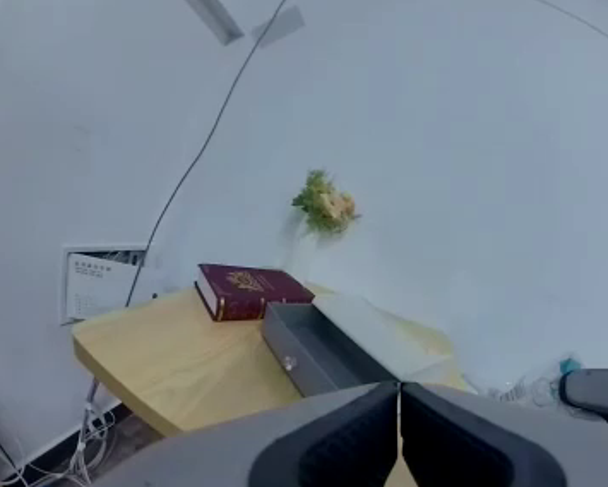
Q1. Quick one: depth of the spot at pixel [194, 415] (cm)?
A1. Approx. 25.5 cm

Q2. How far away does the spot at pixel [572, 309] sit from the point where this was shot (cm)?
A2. Approx. 49.4 cm

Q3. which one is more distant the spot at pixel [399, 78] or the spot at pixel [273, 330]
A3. The spot at pixel [399, 78]

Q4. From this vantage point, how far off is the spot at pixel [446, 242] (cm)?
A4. Approx. 65.4 cm

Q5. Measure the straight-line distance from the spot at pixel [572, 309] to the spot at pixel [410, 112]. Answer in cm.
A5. Approx. 82.4 cm

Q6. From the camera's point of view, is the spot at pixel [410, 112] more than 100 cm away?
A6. No

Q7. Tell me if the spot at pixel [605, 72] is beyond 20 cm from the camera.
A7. Yes

